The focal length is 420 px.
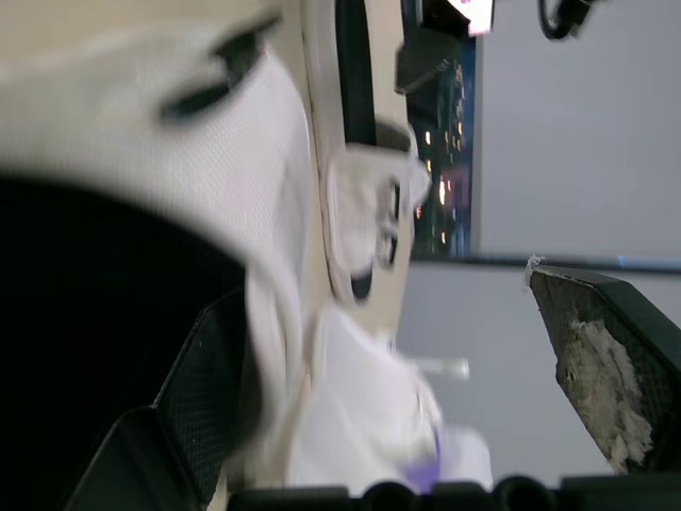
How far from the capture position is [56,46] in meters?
0.11

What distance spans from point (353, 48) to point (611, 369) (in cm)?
29.1

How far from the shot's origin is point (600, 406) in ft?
0.23

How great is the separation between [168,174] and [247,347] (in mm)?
33

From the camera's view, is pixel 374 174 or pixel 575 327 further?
pixel 374 174

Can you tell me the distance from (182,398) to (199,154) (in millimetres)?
41

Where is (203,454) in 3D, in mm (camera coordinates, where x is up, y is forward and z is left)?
(-32, 67, 23)

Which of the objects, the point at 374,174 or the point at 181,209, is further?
the point at 374,174

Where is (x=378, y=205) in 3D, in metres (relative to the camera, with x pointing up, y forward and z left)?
(0.042, 0.342, -0.029)

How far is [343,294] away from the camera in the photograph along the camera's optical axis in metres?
0.36

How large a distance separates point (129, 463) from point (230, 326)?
2.5 cm

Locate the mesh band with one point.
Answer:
(159, 138)

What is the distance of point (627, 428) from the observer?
6.5cm

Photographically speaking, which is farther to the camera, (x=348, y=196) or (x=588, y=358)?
(x=348, y=196)

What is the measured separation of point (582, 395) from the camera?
77mm

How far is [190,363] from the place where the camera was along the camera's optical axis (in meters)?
0.06

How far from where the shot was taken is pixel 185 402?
2.42 inches

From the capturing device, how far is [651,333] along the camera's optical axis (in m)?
0.06
